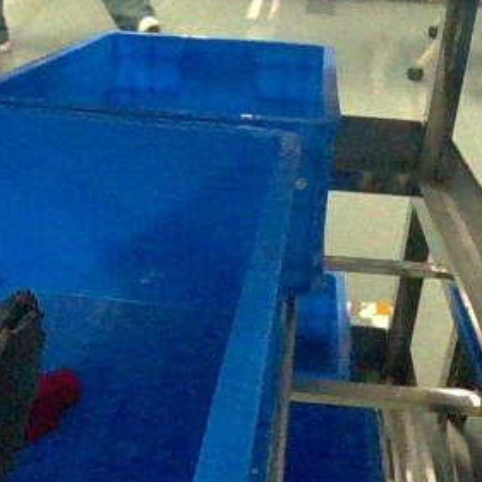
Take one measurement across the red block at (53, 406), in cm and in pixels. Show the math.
Actual span ≈ 3.9 cm
Edges: (47, 432), (63, 369)
Span in the image = √((63 − 47)² + (432 − 369)²) = 65 px
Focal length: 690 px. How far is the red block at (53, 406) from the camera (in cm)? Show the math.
Distance from the camera = focal length × actual span / span in the image = 690 × 3.9 / 65 = 41.4 cm
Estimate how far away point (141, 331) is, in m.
0.541
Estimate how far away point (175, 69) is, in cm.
99.2
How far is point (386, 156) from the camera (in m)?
0.996
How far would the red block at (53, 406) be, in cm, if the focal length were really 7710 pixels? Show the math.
Distance from the camera = focal length × actual span / span in the image = 7710 × 3.9 / 65 = 462.6 cm
